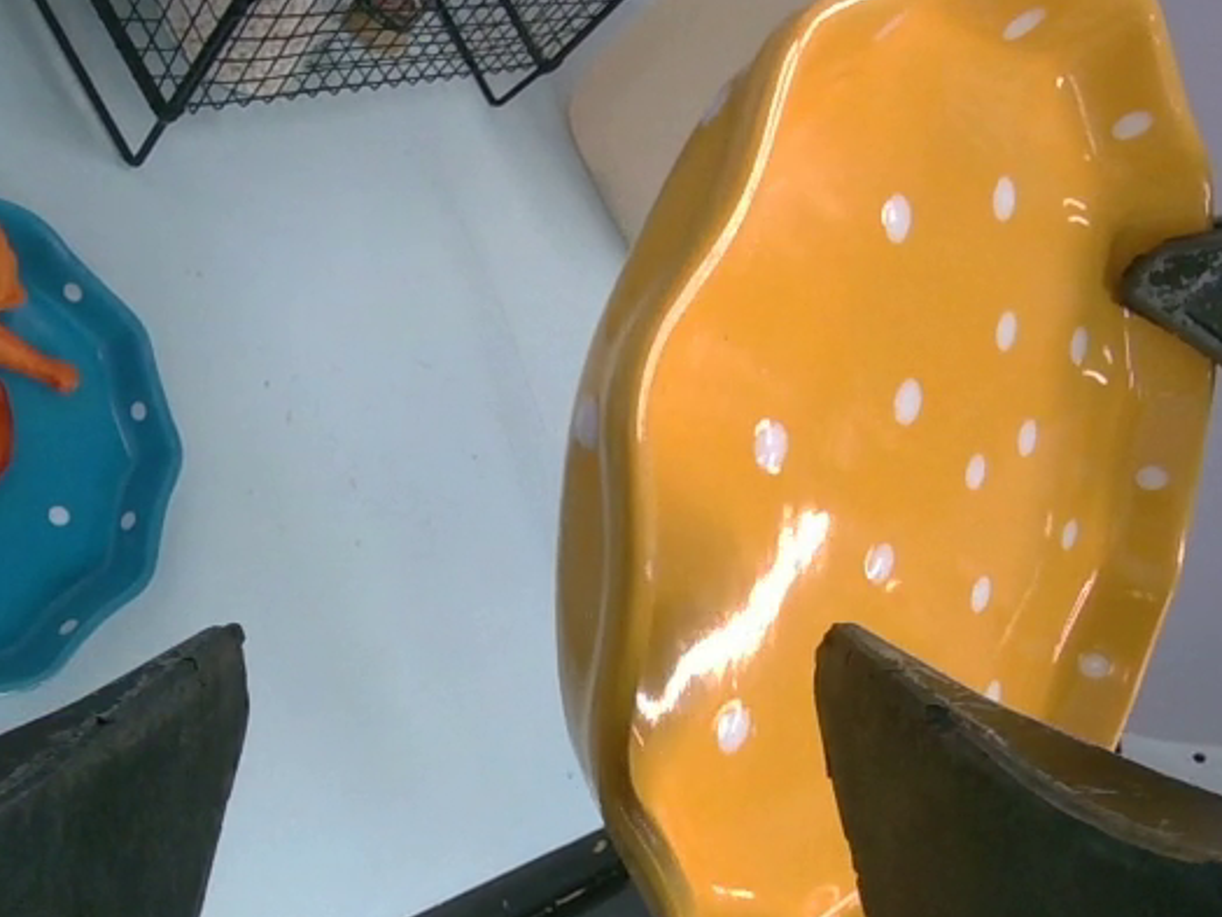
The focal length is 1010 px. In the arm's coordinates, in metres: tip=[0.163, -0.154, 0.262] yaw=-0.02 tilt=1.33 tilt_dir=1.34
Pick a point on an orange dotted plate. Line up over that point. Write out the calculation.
Orange dotted plate: at (892, 421)
Spot straight below the gripper: (528, 656)
Gap right in the picture ~ 0.058 m
Gap up in the picture ~ 0.045 m
Picture right, in the arm's axes = (cos(yaw), sin(yaw)) = (cos(-0.02), sin(-0.02)) = (1.000, -0.020)
Picture up, in the arm's axes = (-sin(yaw), cos(yaw)) = (0.020, 1.000)
Move = gap right * picture right + gap up * picture up = 0.058 * (1.000, -0.020) + 0.045 * (0.020, 1.000) = (0.059, 0.044) m
Target = tip + move = (0.163, -0.154) + (0.059, 0.044) = (0.222, -0.110) m
Length of the move = sqrt(0.059**2 + 0.044**2) = 0.074 m
Lined up before moving (within 0.02 m)? 0.074 >= 0.02, so no
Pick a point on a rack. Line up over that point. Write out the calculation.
Rack: at (232, 36)
Spot straight below the gripper: (528, 656)
Gap right in the picture ~ -0.005 m
Gap up in the picture ~ 0.269 m
Picture right, in the arm's axes = (cos(yaw), sin(yaw)) = (cos(-0.02), sin(-0.02)) = (1.000, -0.020)
Picture up, in the arm's axes = (-sin(yaw), cos(yaw)) = (0.020, 1.000)
Move = gap right * picture right + gap up * picture up = -0.005 * (1.000, -0.020) + 0.269 * (0.020, 1.000) = (0.000, 0.269) m
Target = tip + move = (0.163, -0.154) + (0.000, 0.269) = (0.163, 0.115) m
Length of the move = sqrt(0.000**2 + 0.269**2) = 0.269 m
Lined up before moving (within 0.02 m)? 0.269 >= 0.02, so no
